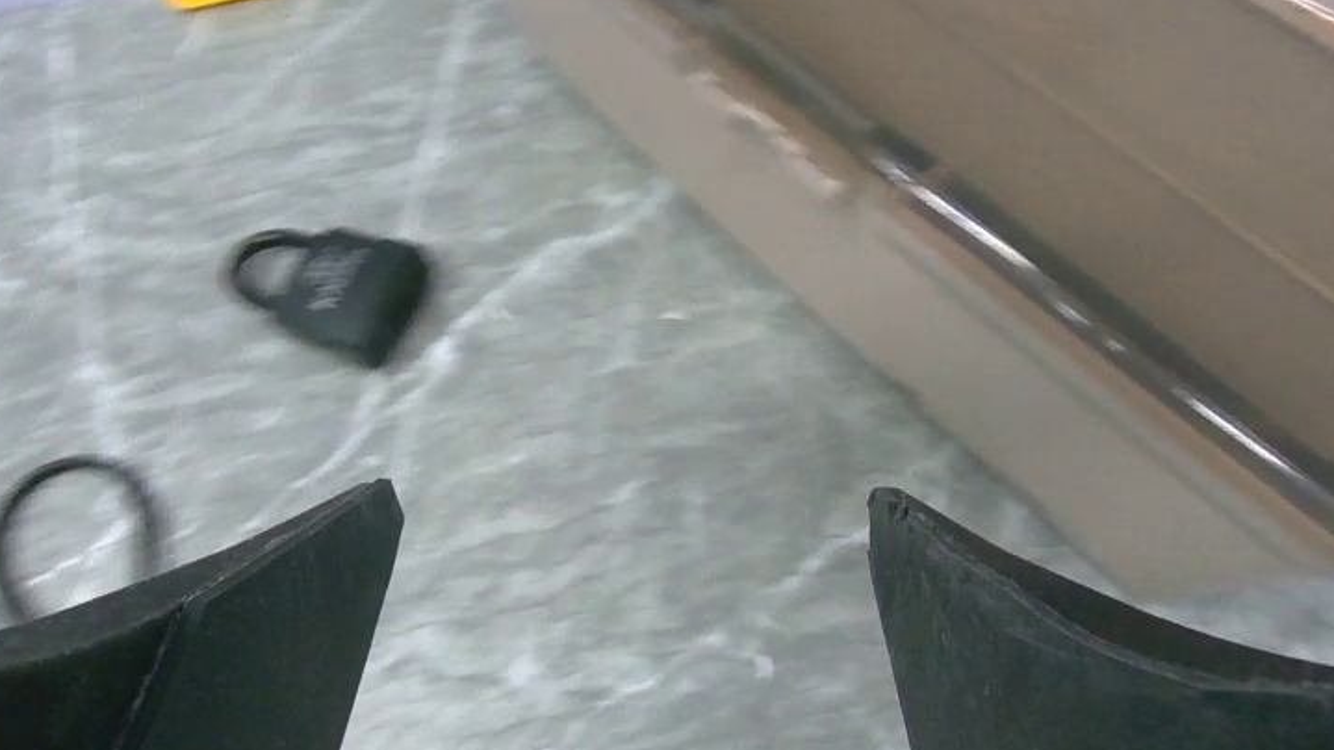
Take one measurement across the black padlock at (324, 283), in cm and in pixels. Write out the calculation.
Actual span ≈ 5.3 cm
Opposite edges: (302, 341), (345, 230)
Span in the image = √((345 - 302)² + (341 - 230)²) = 119 px
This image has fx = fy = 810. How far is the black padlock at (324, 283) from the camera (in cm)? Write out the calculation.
Distance = focal length × actual span / span in the image = 810 × 5.3 / 119 = 36.1 cm
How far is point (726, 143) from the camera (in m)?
0.312
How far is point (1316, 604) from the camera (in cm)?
30.1
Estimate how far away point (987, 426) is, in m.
0.294
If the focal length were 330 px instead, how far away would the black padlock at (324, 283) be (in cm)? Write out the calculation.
Distance = focal length × actual span / span in the image = 330 × 5.3 / 119 = 14.7 cm
